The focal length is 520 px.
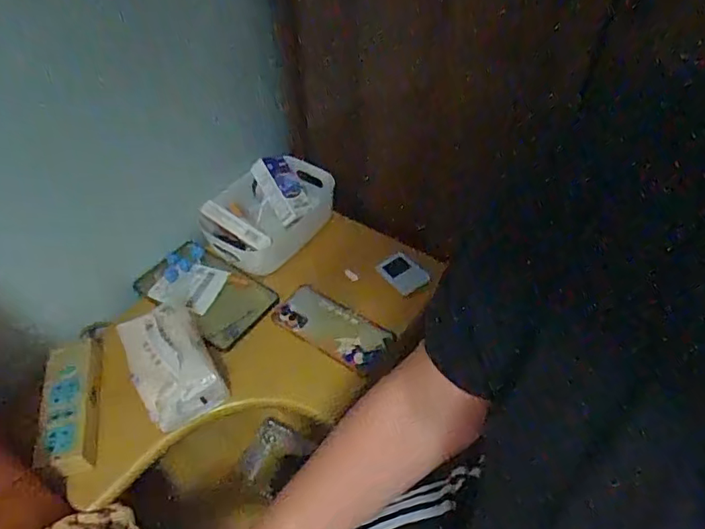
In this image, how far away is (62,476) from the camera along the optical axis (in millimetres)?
594

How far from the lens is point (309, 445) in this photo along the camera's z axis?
769 millimetres

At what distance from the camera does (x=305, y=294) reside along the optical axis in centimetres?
74.3

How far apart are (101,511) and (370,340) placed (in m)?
0.366

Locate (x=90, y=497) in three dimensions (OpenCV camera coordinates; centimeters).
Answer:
(-30.7, 27.3, 60.7)

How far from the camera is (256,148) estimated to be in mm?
798

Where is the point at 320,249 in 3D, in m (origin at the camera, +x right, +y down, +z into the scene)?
(-0.051, -0.024, 0.827)

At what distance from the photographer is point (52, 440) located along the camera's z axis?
0.587 metres

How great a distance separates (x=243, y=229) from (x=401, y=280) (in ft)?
0.799

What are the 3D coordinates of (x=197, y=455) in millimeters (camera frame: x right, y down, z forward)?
(-216, 265, 719)

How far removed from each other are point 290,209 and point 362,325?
0.210 meters

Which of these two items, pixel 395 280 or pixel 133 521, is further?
pixel 395 280

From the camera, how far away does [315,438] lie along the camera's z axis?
2.533 feet

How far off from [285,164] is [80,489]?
510mm

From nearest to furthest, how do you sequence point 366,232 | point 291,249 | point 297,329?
point 297,329
point 291,249
point 366,232

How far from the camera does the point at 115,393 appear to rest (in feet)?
2.085

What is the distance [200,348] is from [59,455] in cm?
19.2

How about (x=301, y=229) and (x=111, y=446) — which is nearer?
(x=111, y=446)

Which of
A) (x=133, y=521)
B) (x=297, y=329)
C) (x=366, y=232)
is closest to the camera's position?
(x=133, y=521)

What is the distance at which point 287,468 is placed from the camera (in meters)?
0.751

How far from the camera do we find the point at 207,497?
0.708 m

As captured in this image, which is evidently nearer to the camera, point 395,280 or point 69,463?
point 69,463

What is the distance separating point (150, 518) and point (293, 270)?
385mm
